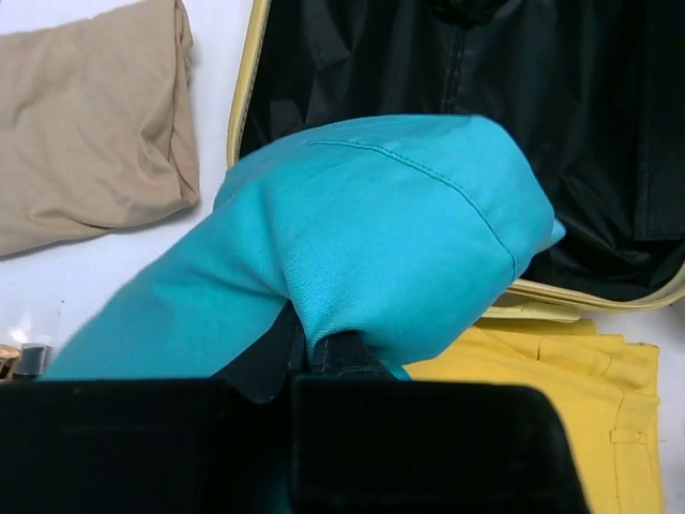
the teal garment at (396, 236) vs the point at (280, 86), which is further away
The point at (280, 86) is farther.
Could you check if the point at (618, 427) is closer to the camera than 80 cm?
yes
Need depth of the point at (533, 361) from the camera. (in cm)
It's roughly 39.3 cm from the lens.
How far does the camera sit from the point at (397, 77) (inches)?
Looks like 17.4 in.
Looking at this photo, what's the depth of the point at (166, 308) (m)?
0.145 m.
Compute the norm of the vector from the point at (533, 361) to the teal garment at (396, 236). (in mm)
339 mm
